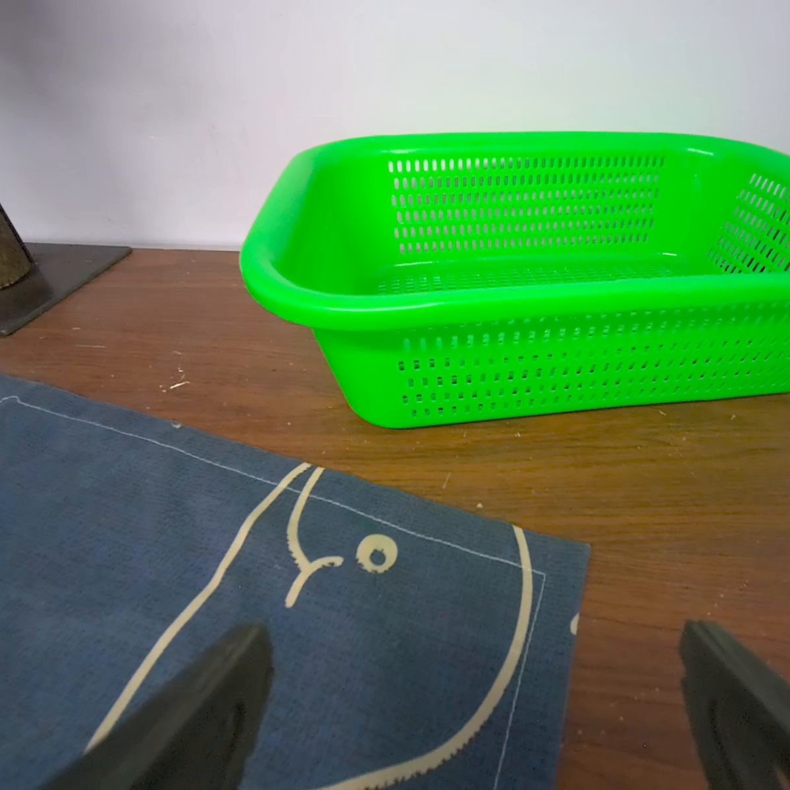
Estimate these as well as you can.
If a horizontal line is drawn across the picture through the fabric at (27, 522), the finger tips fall below it.
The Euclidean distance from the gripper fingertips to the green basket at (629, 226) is 41 cm.
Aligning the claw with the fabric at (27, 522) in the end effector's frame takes 21 cm to the left and 6 cm down.
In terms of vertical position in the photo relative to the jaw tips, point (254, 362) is further up.
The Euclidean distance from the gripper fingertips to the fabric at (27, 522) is 24 cm.
